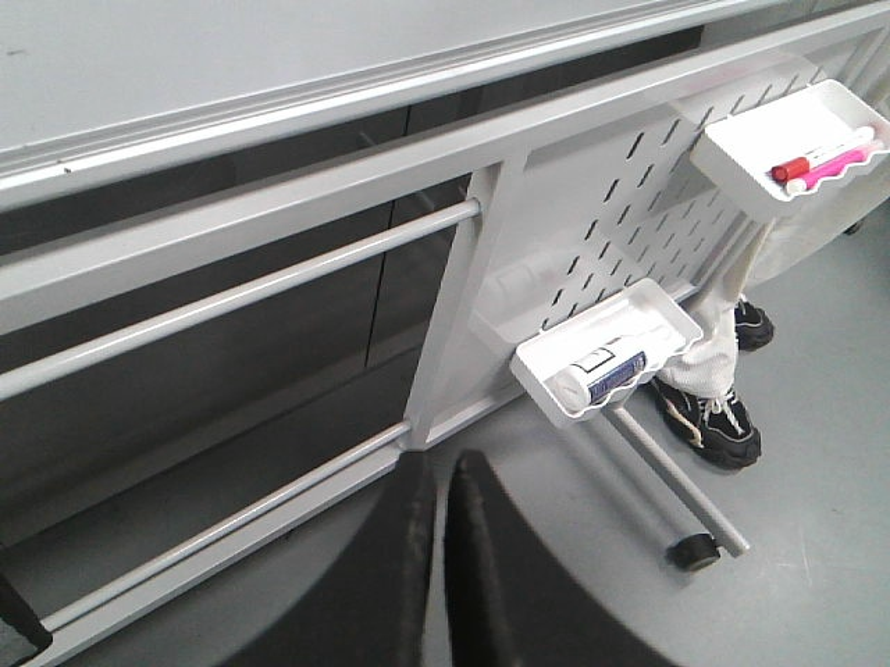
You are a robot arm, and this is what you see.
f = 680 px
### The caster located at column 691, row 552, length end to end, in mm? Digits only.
77

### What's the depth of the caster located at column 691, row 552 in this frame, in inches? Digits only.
41.2

